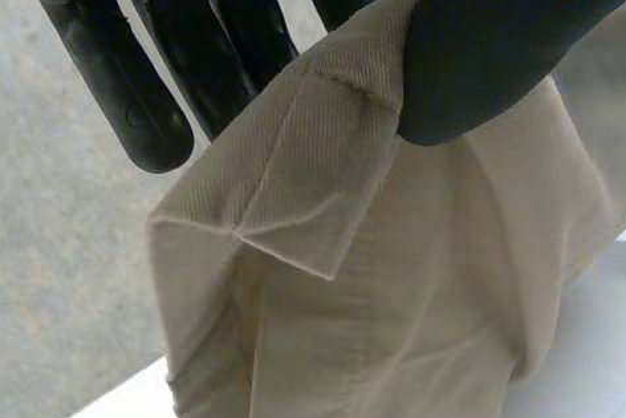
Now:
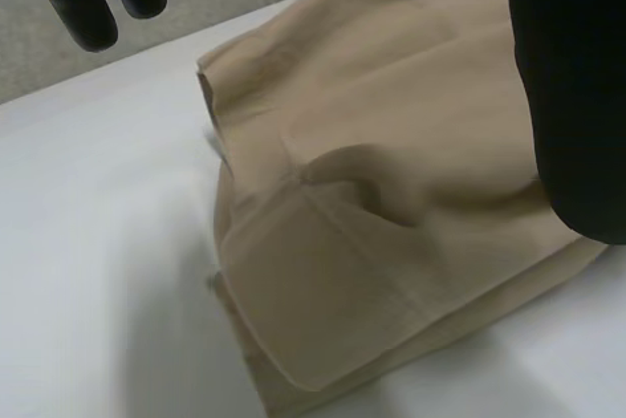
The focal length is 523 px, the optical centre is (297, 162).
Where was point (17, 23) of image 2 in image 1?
[61, 357]
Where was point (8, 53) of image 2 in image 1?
[54, 385]
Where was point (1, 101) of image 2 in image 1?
out of view
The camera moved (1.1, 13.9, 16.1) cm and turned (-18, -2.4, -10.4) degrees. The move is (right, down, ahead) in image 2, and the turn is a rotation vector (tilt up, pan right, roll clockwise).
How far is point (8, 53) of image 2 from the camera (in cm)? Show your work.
Same point in image 1: (54, 385)
Lens distortion: small
Corrected for the turn = (54, 385) rotated by (18, 2.4, 10.4) degrees = (76, 167)
Shift in y = 167 − 53 = 114 px
Pixels from centre = 167 − 162 = 5 px
Depth = (focal length × move down − pixels from centre × move ahead) / shift = (523 × 13.9 − 5 × 16.1) / 114 = (7269.7 − 80.5) / 114 = 7189.2 / 114 = 63.1 cm
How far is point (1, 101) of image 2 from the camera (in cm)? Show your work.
Same point in image 1: out of view, so can't triangulate
Depth by eye ≈ 63.6 cm
